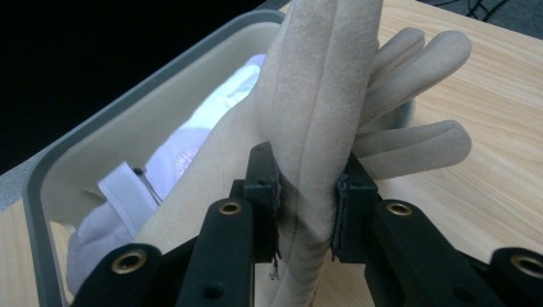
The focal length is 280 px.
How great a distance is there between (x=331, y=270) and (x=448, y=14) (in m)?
0.328

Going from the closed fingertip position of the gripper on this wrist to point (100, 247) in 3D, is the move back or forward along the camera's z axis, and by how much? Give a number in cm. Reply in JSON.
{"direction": "forward", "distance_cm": 8.5}

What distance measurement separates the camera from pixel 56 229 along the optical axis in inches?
8.49

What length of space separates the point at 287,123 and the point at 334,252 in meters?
0.042

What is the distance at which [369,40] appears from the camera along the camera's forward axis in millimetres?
70

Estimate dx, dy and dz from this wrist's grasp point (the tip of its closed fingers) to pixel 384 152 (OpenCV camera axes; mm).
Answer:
(38, -9, 1)

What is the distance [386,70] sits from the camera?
0.435ft

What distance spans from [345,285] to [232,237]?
182 millimetres

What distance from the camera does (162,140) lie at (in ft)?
0.959

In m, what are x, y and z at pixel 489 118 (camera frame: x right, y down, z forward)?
(0.200, -0.033, 0.251)

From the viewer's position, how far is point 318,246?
3.49 inches

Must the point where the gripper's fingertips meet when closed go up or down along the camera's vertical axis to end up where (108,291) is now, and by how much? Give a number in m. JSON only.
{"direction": "down", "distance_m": 0.017}

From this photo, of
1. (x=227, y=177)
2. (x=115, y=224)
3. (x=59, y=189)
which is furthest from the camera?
(x=59, y=189)

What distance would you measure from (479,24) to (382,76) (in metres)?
0.278

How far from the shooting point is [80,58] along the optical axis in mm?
741

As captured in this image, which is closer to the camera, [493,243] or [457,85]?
[493,243]

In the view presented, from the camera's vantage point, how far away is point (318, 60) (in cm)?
7.4

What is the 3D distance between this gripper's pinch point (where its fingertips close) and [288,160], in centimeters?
2.7

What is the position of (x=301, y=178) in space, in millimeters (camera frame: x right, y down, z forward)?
(10, 7, 85)

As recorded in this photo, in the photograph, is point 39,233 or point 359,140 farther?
point 39,233

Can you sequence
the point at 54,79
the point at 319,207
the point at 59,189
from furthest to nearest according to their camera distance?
1. the point at 54,79
2. the point at 59,189
3. the point at 319,207

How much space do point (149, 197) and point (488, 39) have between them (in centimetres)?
37.1

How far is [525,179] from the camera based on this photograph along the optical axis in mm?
218

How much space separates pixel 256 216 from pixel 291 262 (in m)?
0.027

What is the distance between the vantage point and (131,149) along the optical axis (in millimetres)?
279

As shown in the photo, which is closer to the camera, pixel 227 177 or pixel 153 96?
pixel 227 177

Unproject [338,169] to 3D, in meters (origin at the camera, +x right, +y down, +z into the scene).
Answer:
(0.020, 0.005, 0.083)
